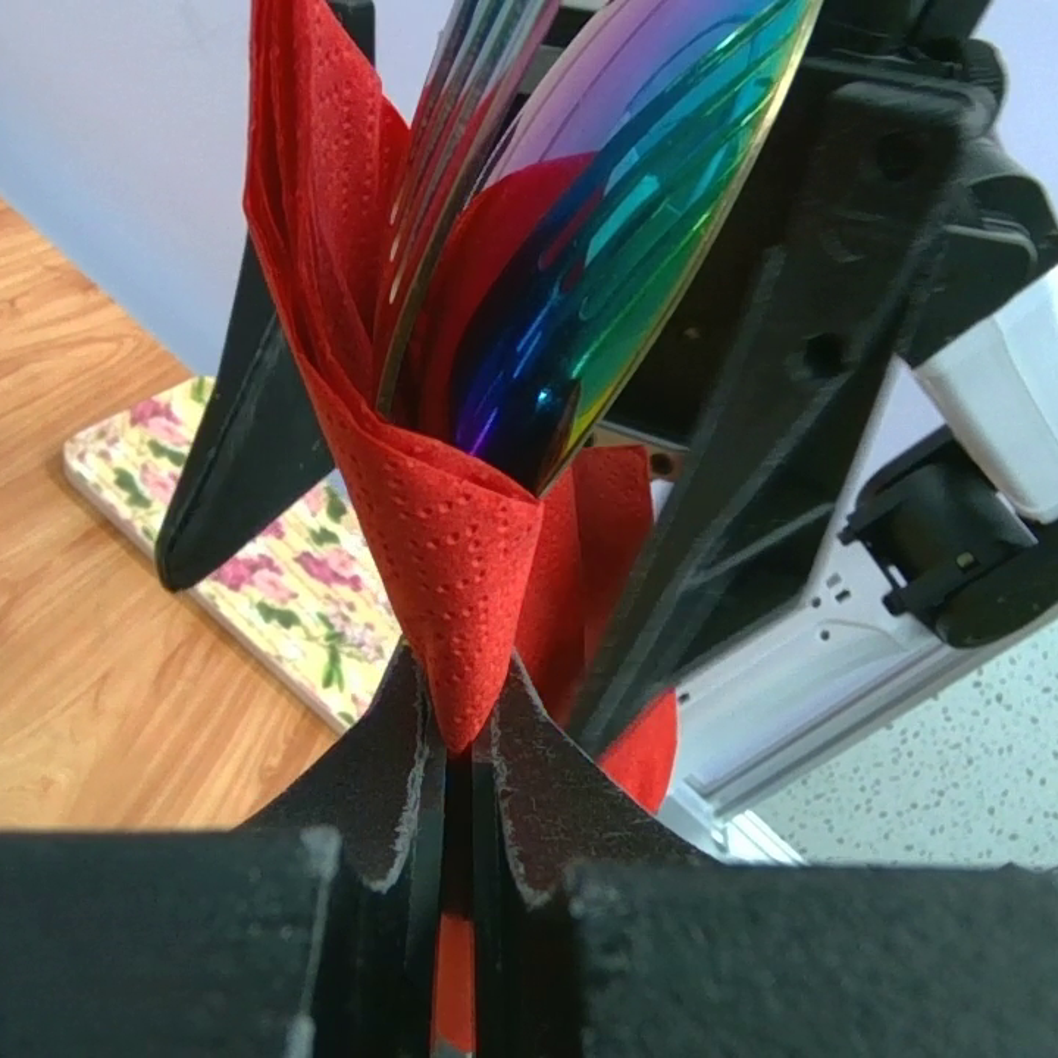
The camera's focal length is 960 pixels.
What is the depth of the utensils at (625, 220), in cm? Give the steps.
True size ≈ 2.8 cm
Edge pixels: (495, 152), (701, 261)
Size in pixels = √((701 - 495)² + (261 - 152)²) = 233 px
Depth = focal length · true size / size in pixels = 960 · 2.8 / 233 = 11.5 cm
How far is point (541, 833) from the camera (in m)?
0.076
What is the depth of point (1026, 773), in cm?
232.6
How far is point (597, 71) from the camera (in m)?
0.108
